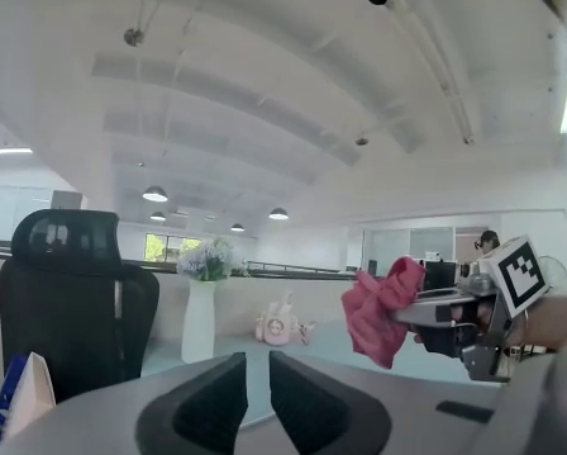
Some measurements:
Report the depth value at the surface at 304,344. About 63.0 cm.
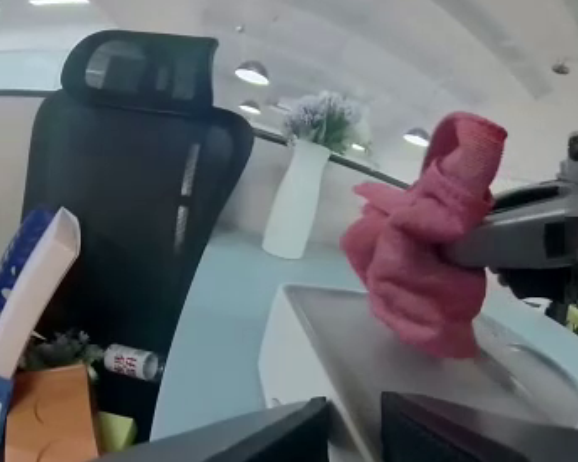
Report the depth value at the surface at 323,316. About 15.7 cm.
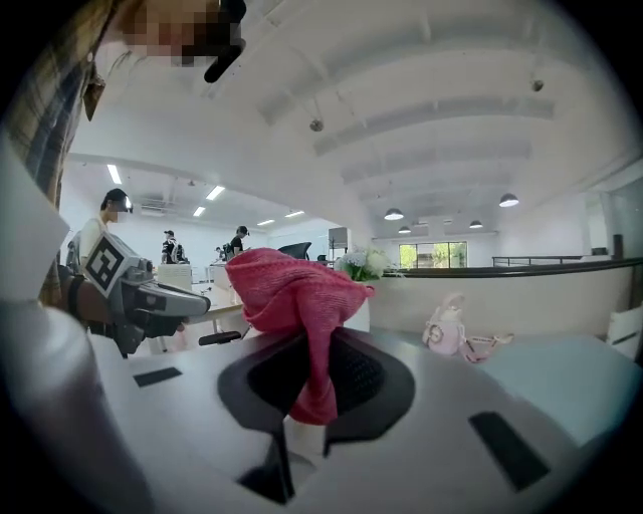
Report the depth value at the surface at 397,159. About 306.7 cm.
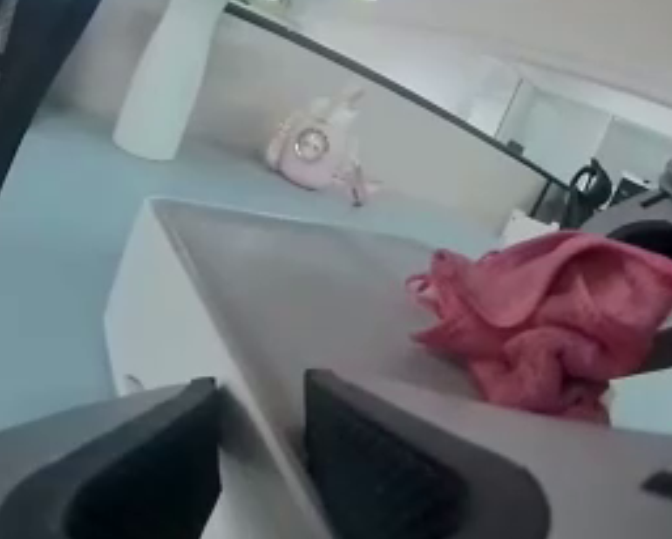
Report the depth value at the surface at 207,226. About 16.8 cm.
